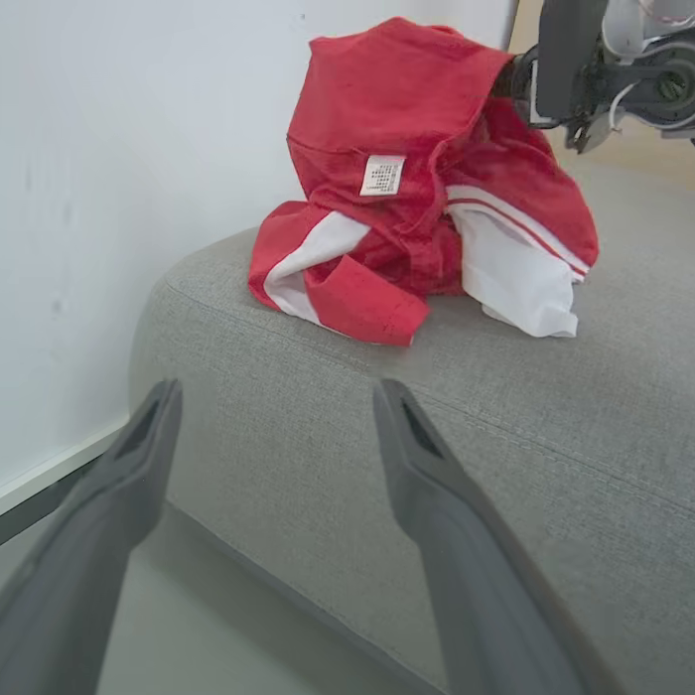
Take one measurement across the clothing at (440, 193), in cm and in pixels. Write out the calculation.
Physical span ≈ 22.8 cm
Edge pixels: (290, 152), (596, 237)
Span in pixels = √((596 - 290)² + (237 - 152)²) = 318 px
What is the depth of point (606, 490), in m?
0.261
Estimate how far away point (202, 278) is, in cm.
41.1
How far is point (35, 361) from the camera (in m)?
0.502
